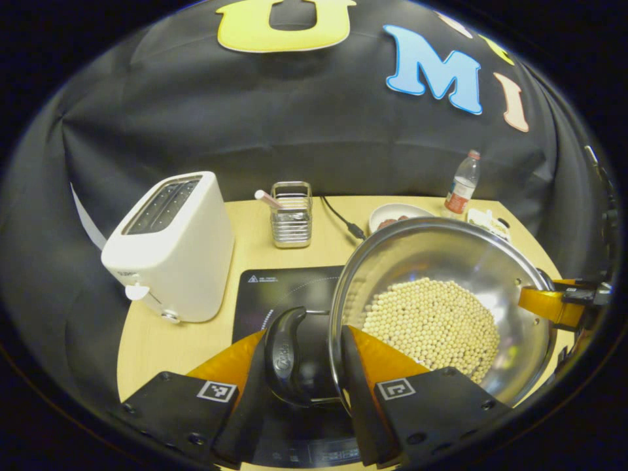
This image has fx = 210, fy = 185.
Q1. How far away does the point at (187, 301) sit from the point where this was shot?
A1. 219 millimetres

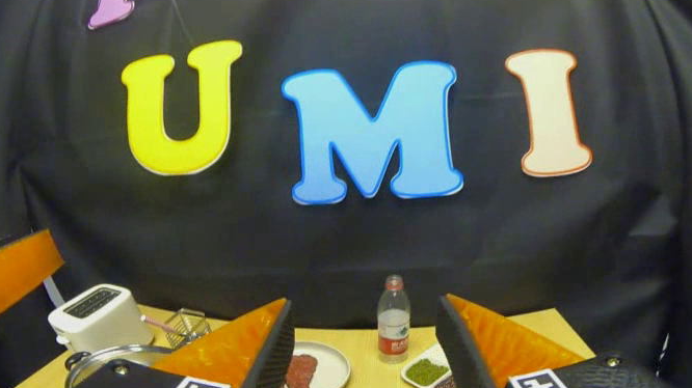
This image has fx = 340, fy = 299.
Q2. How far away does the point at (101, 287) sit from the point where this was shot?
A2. 575 millimetres

